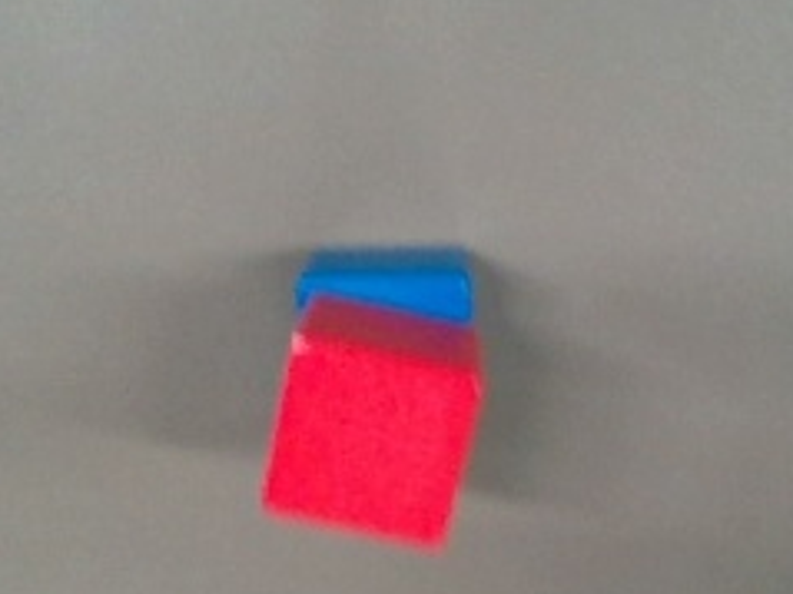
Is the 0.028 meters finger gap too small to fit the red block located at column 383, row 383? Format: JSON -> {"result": true}
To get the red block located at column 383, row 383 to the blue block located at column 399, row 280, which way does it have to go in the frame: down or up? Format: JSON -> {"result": "up"}
